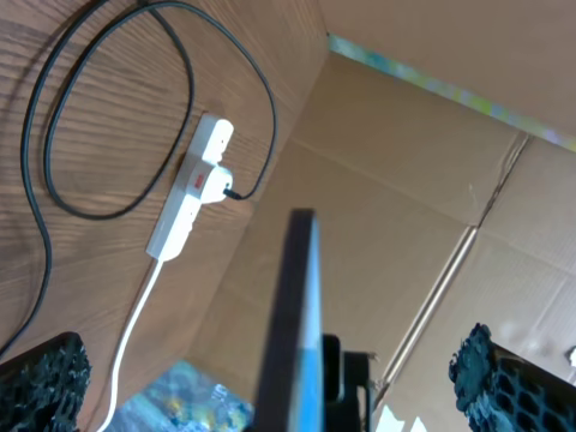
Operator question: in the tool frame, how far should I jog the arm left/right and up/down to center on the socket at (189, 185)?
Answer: 11.3 cm to the left, 10.7 cm down
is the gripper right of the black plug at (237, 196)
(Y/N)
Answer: Y
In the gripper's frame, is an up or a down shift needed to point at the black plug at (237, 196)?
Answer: down
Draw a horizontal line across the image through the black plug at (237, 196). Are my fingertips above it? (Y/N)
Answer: N
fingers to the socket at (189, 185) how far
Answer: about 41.2 cm
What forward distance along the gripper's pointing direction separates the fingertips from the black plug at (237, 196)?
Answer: about 39.8 cm
